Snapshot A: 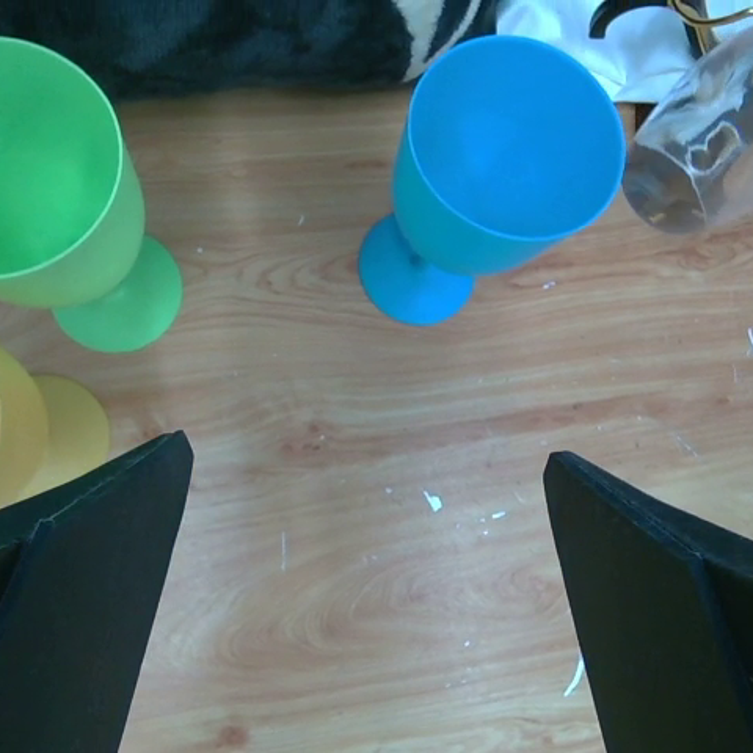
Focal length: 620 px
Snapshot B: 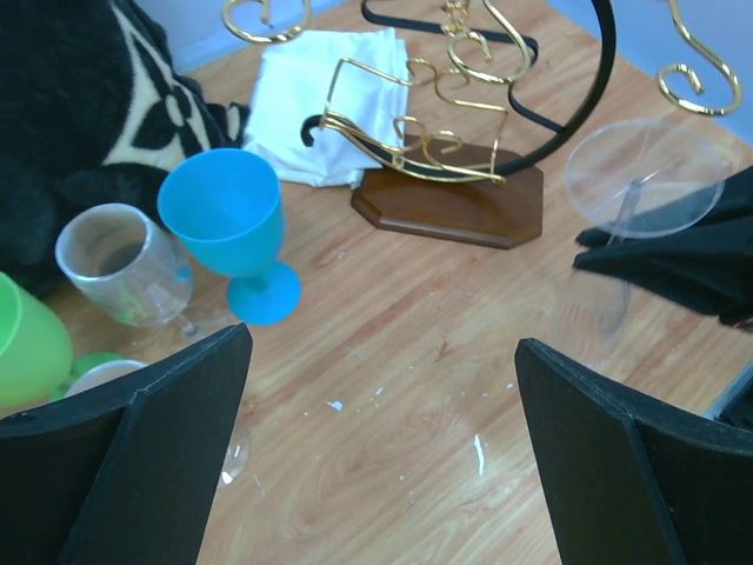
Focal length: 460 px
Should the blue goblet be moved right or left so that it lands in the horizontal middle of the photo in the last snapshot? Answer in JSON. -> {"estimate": "right"}
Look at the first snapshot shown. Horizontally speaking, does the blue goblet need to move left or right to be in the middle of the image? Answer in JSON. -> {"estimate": "left"}
